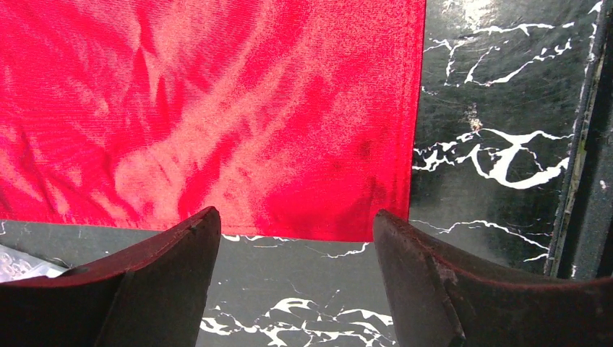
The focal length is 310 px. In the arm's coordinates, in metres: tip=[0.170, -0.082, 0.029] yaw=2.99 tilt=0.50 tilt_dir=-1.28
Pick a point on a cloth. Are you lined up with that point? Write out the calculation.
Cloth: pixel (186, 105)
Where the gripper would land: (304, 195)
Gap right in the picture: about -0.065 m
Gap up in the picture: about 0.045 m
Picture right, in the arm's axes = (cos(yaw), sin(yaw)) = (cos(2.99), sin(2.99)) = (-0.989, 0.151)
Picture up, in the arm's axes = (-sin(yaw), cos(yaw)) = (-0.151, -0.989)
Move = gap right * picture right + gap up * picture up = -0.065 * (-0.989, 0.151) + 0.045 * (-0.151, -0.989) = (0.057, -0.054) m
New position = tip + move = (0.170, -0.082) + (0.057, -0.054) = (0.227, -0.136) m
Distance to move = sqrt(0.057^2 + (-0.054)^2) = 0.079 m
Lined up (within 0.02 m)? 0.079 >= 0.02, so no
